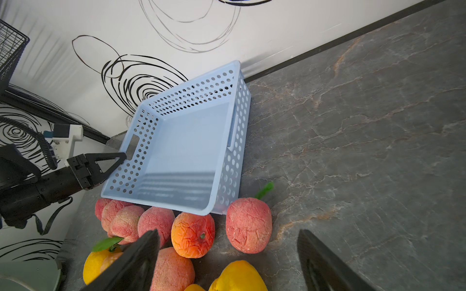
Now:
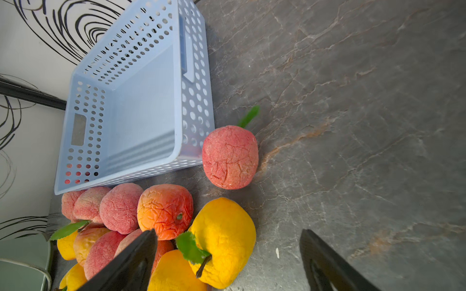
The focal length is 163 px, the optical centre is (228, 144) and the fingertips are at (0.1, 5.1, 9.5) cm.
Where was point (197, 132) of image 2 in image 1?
[226, 192]
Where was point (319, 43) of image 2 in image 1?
[327, 143]
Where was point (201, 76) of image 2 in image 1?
[238, 144]
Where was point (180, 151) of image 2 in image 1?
[212, 209]
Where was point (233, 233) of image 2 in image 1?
out of view
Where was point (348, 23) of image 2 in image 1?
[349, 134]
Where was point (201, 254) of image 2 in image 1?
out of view
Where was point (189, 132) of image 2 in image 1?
[220, 191]
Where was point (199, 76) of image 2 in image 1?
[237, 144]
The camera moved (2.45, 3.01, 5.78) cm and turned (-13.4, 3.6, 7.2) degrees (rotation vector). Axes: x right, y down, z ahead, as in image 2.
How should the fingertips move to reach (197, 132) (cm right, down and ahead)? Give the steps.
Match in image 1: (226, 192)
Lens distortion: small, but non-square pixels can throw off triangulation
Depth ≈ 18.6 cm
Right of the camera ≈ -3.4 cm
Down from the camera ≈ -1.2 cm
Offset = (right, down, depth) - fingertips = (-3.4, -1.2, 18.6) - (0.1, 5.1, 9.5) = (-3.5, -6.3, 9.1) cm
Between the fingers? no
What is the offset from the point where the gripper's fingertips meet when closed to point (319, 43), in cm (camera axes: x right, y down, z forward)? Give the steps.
Match in image 1: (327, 143)
Lens distortion: small, but non-square pixels can throw off triangulation
Depth ≈ 18.1 cm
Right of the camera ≈ 10.2 cm
Down from the camera ≈ -10.5 cm
Offset = (right, down, depth) - fingertips = (10.2, -10.5, 18.1) - (0.1, 5.1, 9.5) = (10.1, -15.6, 8.6) cm
Between the fingers? no
